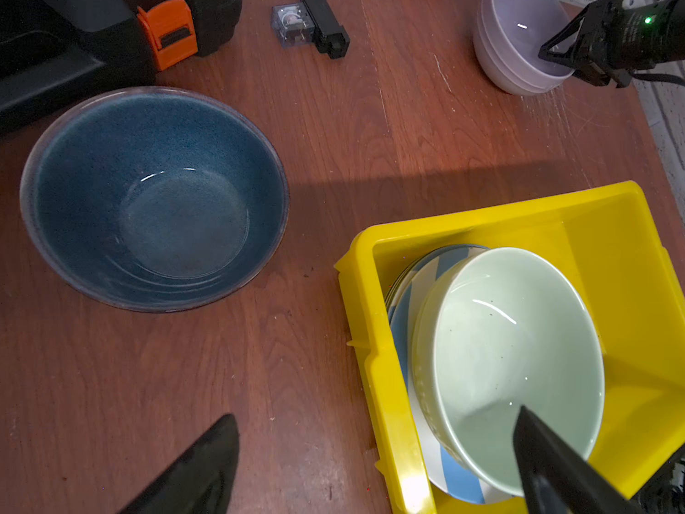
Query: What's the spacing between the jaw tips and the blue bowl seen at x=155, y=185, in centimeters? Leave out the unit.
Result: 25.5
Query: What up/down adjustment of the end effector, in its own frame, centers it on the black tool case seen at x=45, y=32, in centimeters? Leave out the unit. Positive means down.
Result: -11.8
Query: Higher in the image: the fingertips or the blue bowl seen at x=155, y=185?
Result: the blue bowl seen at x=155, y=185
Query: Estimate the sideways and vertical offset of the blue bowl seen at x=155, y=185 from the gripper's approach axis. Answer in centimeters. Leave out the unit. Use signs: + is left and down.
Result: [+17.5, -2.1]
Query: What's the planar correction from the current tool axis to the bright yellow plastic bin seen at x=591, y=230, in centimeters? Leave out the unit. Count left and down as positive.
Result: [-28.5, +7.2]
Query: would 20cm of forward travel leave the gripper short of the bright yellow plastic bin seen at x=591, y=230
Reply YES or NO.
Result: YES
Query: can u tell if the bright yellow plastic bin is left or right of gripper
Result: right
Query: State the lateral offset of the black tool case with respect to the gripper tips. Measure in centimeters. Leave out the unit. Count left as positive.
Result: +21.9
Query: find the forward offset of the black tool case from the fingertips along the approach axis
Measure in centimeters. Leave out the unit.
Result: 18.7
